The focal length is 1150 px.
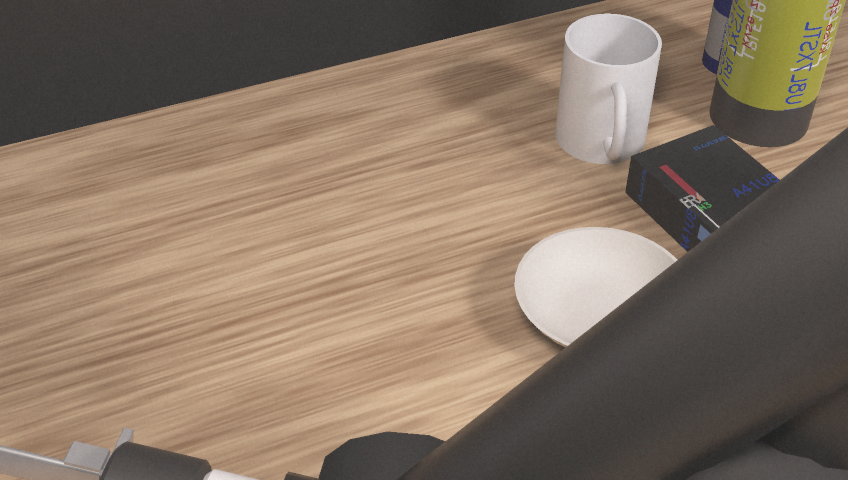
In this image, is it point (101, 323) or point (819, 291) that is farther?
point (101, 323)

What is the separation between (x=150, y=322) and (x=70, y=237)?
122 mm

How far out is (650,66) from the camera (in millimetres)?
934

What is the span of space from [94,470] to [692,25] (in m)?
0.77

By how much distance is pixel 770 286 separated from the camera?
427 millimetres

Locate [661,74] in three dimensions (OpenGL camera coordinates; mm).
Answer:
(224, 156, -1086)

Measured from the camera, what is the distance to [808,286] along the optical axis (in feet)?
1.37

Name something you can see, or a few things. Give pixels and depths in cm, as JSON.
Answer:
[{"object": "mug", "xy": [606, 87], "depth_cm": 93.5}]

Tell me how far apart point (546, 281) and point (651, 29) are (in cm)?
24.6

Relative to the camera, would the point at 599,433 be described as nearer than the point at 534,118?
Yes

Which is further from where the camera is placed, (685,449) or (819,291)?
(685,449)

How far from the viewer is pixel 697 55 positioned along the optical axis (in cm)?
111.0

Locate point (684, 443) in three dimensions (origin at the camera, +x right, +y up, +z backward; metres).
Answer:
(0.106, -0.083, -0.467)

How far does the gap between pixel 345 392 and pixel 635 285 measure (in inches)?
9.34

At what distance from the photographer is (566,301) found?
864mm

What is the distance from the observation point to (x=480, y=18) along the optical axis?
123.0cm

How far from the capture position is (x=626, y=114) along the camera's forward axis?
3.007 ft

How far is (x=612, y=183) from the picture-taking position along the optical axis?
97.0 centimetres
